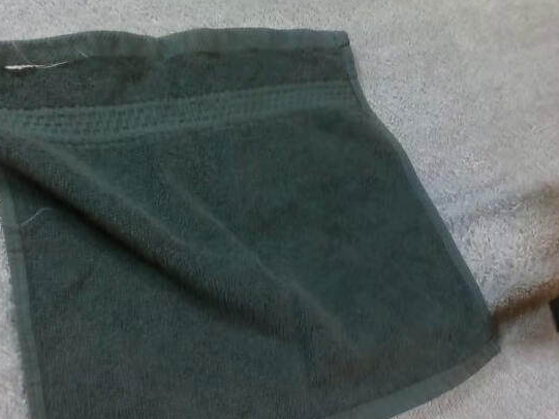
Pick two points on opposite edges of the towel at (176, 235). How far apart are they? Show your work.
Actual span ≈ 22.8 cm
Opposite edges: (11, 275), (417, 177)
Apparent span = √((417 - 11)² + (275 - 177)²) = 418 px
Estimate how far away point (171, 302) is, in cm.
30.2
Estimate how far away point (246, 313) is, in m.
0.306
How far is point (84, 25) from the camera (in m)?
0.317
